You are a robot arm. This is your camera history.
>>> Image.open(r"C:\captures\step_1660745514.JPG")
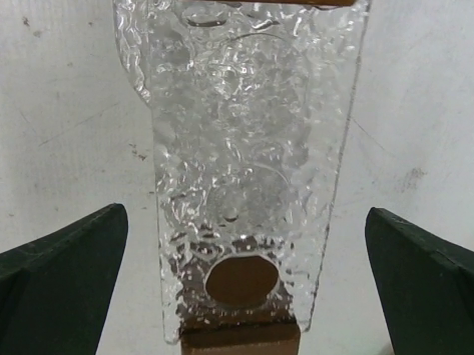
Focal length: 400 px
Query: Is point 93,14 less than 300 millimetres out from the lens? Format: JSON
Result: {"value": true}
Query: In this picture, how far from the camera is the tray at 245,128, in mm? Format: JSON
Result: {"value_mm": 143}
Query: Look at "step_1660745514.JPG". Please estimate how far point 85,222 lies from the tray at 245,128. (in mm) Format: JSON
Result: {"value_mm": 62}
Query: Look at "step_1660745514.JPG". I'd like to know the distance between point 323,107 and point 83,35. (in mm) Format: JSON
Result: {"value_mm": 123}
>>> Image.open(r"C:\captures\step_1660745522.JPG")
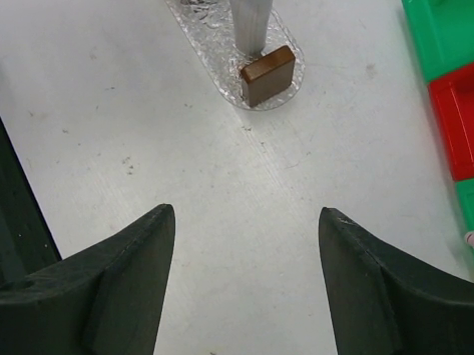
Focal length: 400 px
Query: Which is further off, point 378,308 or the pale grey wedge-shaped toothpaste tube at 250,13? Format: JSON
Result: {"value": "pale grey wedge-shaped toothpaste tube at 250,13"}
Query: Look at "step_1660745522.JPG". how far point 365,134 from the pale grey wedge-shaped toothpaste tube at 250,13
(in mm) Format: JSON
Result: {"value_mm": 208}
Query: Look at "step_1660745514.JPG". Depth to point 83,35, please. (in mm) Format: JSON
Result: {"value_mm": 189}
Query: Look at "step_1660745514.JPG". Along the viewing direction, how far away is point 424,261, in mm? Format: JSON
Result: {"value_mm": 98}
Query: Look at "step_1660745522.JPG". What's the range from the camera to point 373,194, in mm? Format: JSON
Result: {"value_mm": 461}
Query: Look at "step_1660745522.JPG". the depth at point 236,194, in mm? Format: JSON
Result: {"value_mm": 471}
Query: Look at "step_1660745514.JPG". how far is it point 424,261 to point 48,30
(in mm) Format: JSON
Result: {"value_mm": 186}
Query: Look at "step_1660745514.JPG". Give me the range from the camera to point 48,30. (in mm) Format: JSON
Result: {"value_mm": 187}
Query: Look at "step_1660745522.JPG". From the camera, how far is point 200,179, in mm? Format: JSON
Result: {"value_mm": 476}
